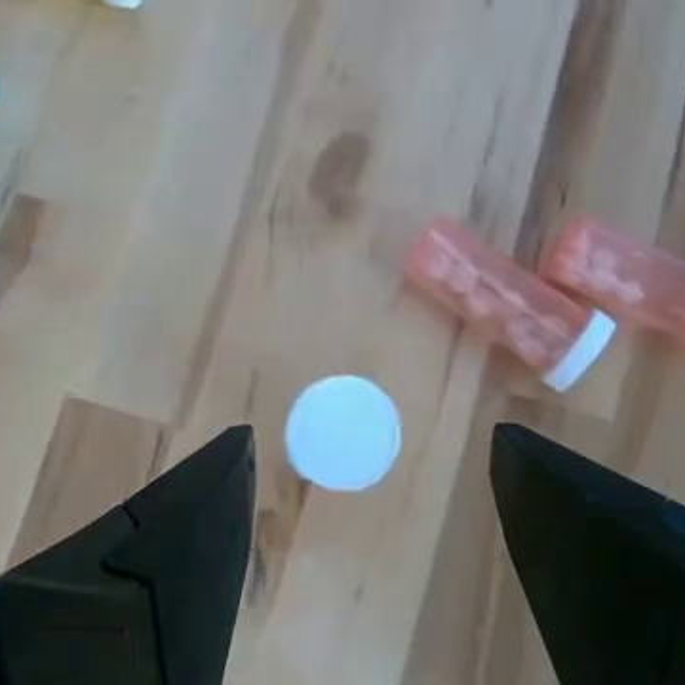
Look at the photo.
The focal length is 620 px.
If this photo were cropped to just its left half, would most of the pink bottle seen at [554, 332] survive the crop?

no

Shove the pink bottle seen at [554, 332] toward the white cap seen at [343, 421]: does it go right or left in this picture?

left

